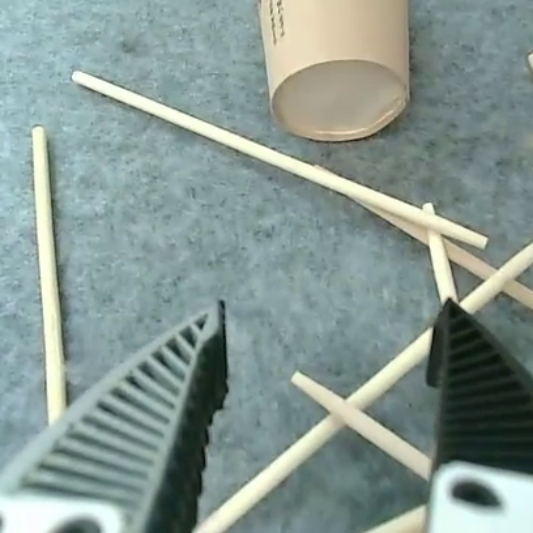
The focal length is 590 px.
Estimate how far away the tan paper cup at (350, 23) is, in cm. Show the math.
Physical span: about 4.7 cm
Opposite edges: (260, 23), (406, 23)
Span in pixels = 406 - 260 = 146 px
Depth = focal length * physical span / span in pixels = 590 * 4.7 / 146 = 19.0 cm
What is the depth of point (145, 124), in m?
0.212
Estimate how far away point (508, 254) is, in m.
0.198
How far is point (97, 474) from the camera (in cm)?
8.2
